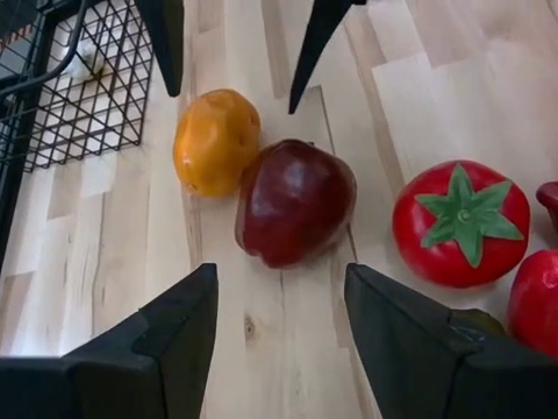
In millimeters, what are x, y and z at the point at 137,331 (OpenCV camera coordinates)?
(-25, 22, 64)

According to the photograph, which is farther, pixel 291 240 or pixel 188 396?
pixel 291 240

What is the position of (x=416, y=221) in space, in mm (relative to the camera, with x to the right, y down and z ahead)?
(72, 6, 204)

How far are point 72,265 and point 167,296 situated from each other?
31.5 centimetres

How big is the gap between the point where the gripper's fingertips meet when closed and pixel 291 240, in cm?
12.1

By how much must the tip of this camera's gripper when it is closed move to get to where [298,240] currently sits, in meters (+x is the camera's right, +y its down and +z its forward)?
(0.010, -0.001, 0.121)

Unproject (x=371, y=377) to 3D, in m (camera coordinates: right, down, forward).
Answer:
(0.022, 0.040, 0.091)

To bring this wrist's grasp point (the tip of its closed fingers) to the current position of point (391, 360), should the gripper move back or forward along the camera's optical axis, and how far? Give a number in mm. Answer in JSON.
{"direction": "back", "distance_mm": 30}

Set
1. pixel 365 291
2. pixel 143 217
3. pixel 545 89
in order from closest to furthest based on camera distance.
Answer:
pixel 365 291
pixel 545 89
pixel 143 217

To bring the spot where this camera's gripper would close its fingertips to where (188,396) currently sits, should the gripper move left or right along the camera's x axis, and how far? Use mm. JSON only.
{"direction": "left", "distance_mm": 19}

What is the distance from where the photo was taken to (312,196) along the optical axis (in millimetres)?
223

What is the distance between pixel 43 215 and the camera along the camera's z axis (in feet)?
1.253

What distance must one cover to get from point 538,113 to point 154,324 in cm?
29.6

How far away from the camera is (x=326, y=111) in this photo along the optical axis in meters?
0.324

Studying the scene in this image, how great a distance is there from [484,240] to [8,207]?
0.452m

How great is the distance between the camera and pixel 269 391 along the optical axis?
24.8 centimetres

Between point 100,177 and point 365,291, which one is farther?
point 100,177

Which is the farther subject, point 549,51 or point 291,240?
point 549,51

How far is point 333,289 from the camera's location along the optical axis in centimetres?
26.3

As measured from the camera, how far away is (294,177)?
0.224m

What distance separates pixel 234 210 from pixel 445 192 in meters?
0.167

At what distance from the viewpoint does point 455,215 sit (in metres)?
0.197

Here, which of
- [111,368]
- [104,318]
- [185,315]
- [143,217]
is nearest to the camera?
[111,368]

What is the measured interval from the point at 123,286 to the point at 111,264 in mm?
28

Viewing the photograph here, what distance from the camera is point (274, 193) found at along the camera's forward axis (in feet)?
0.739

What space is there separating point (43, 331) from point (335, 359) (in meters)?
0.262

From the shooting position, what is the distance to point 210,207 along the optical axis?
321mm
